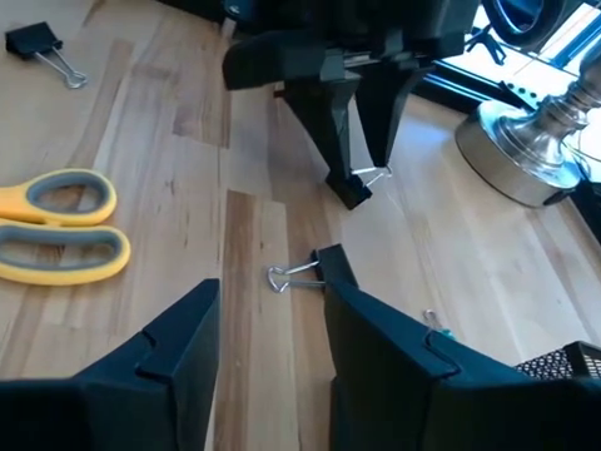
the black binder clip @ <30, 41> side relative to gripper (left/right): left
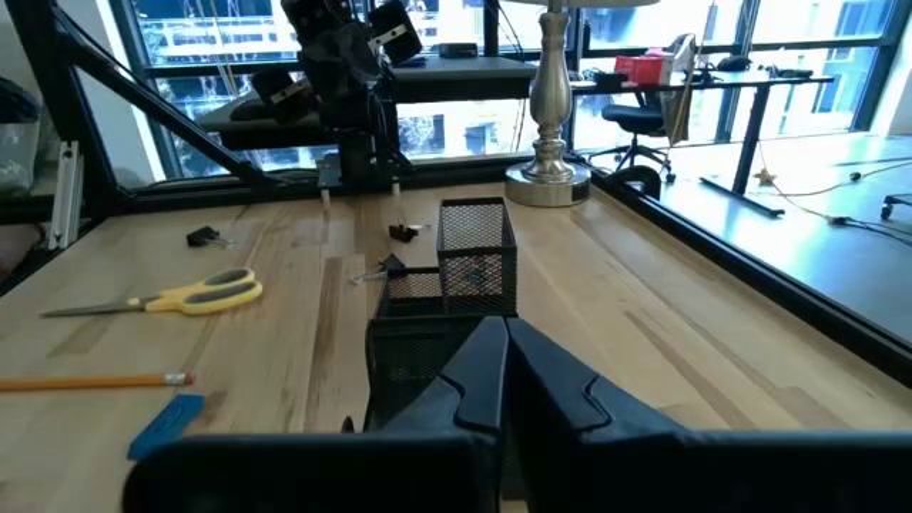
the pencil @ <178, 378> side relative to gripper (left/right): left
